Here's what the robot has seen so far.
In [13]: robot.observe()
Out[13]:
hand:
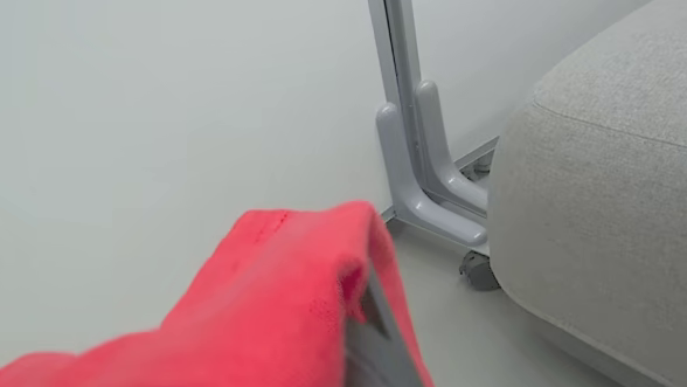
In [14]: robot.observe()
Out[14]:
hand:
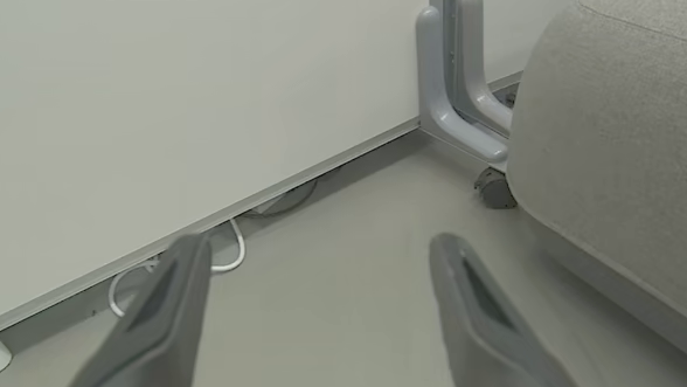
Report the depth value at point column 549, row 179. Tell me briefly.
22.8 inches.
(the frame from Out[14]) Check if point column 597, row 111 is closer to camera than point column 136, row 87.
Yes
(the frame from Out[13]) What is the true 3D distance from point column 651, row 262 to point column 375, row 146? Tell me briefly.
About 17.1 inches apart.
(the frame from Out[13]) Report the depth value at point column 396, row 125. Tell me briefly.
Roughly 32.4 inches.
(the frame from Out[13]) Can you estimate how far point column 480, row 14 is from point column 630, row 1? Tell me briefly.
About 18.0 inches apart.
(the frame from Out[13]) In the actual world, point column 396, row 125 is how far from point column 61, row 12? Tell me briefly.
Close to 18.1 inches.
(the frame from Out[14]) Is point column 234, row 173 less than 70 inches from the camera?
Yes
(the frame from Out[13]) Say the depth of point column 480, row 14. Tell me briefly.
Around 34.1 inches.
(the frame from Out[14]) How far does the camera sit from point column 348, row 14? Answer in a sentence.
The depth is 28.7 inches.
